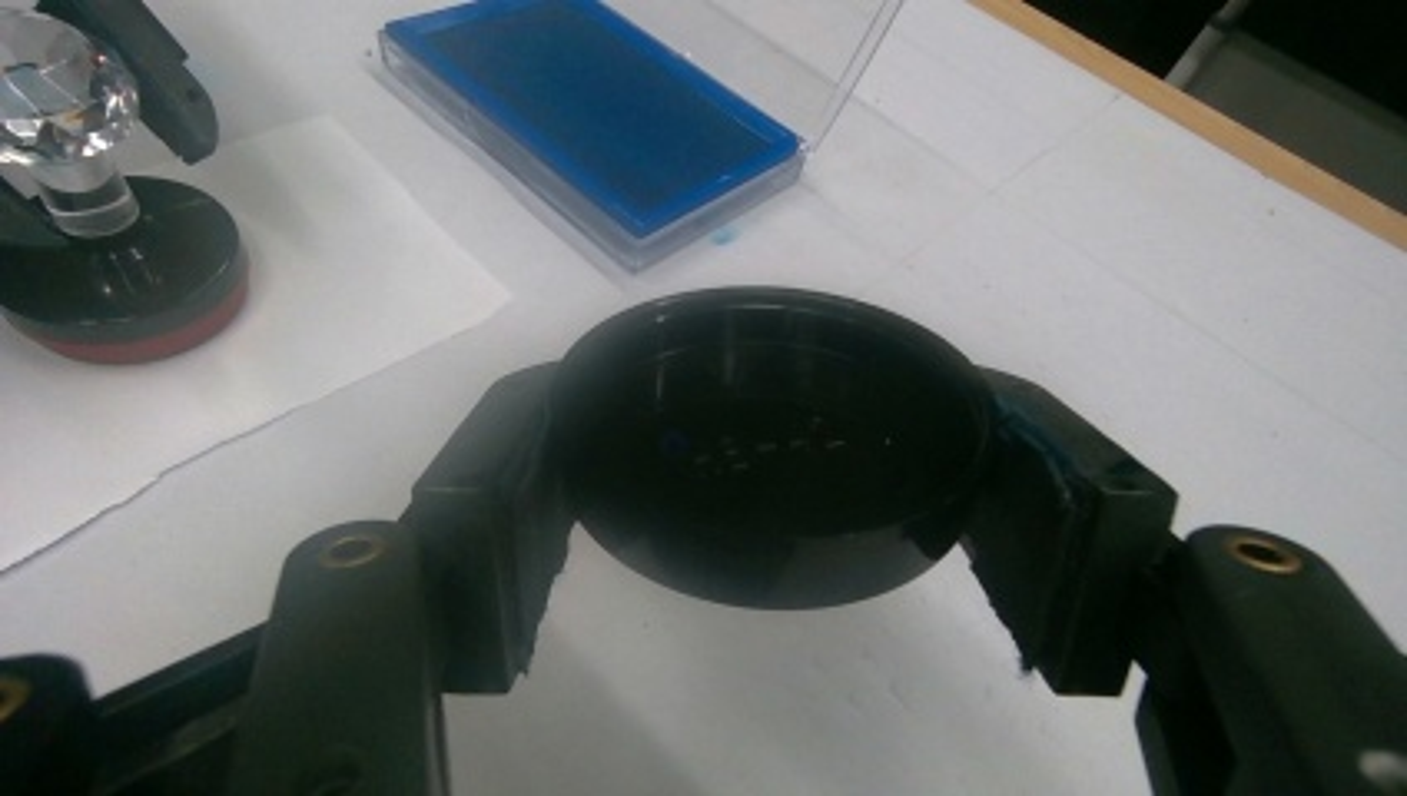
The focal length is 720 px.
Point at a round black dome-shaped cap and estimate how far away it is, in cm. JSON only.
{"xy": [774, 416], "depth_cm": 10.9}
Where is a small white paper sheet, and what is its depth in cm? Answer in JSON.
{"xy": [370, 286], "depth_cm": 20.4}
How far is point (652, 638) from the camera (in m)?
0.160
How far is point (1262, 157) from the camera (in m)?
0.397
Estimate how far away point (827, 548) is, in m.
0.075
